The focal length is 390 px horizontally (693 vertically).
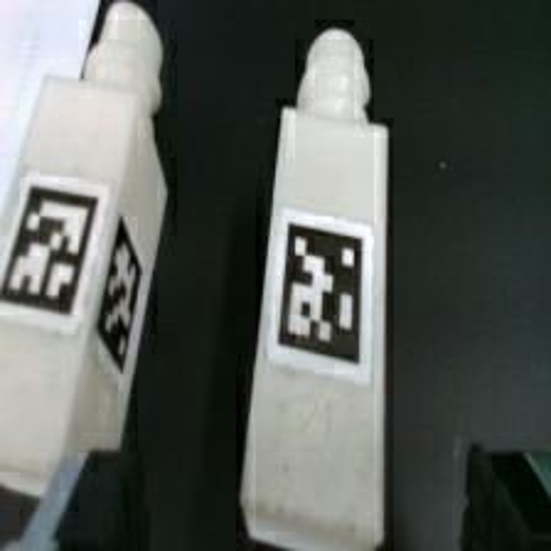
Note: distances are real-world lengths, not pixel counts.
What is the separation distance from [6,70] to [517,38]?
0.209m

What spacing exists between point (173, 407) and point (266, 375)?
42 mm

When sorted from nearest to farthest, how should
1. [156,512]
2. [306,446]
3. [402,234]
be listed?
[306,446], [156,512], [402,234]

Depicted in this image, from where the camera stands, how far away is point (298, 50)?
160 millimetres

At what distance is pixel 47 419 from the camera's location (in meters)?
0.088

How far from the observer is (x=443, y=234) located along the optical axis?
13.7 centimetres

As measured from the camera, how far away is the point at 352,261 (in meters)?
0.100

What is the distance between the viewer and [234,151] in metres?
0.146

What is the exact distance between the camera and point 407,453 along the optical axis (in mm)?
116

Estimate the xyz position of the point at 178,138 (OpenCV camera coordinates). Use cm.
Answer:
(-3.8, -2.8, 14.7)

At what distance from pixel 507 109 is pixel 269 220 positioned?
97 mm

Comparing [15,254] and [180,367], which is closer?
[15,254]

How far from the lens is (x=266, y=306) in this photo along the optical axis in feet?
0.316

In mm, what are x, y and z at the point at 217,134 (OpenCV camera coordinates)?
(-24, -29, 148)

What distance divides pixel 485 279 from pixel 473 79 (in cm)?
5.1

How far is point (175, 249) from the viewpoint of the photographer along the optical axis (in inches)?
5.30

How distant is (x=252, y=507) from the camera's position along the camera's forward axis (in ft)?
0.276

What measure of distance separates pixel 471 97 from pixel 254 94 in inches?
3.35

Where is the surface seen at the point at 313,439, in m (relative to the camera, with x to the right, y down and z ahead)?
(0.008, 0.021, 0.087)

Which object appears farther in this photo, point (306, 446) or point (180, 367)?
point (180, 367)

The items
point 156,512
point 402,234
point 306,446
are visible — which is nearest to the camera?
point 306,446
